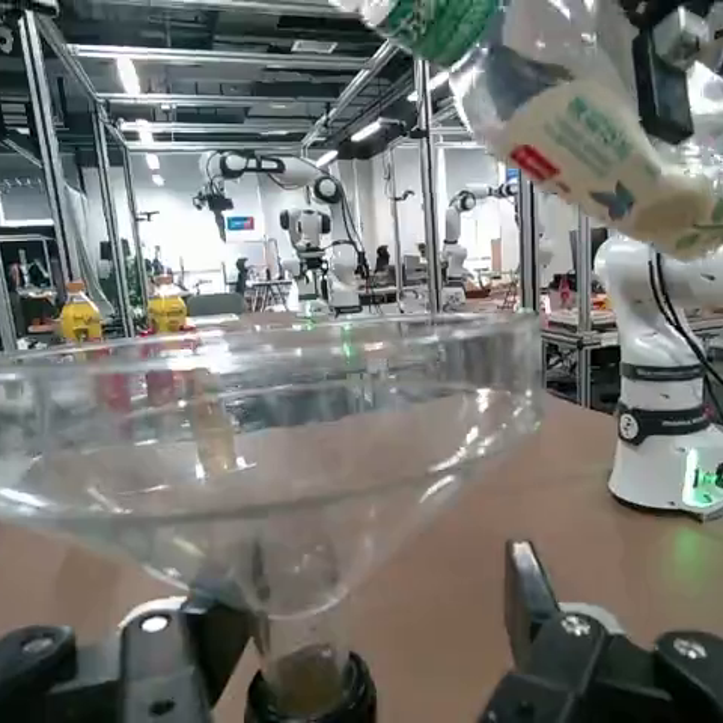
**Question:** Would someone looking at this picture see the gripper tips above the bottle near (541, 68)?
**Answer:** No

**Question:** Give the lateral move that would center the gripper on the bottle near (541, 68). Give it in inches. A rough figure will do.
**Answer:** 3 in to the right

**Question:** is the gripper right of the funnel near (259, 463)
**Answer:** Yes

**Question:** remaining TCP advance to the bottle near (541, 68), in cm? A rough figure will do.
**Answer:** Around 17 cm

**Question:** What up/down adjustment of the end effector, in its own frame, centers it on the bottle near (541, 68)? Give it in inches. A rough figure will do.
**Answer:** 7 in up

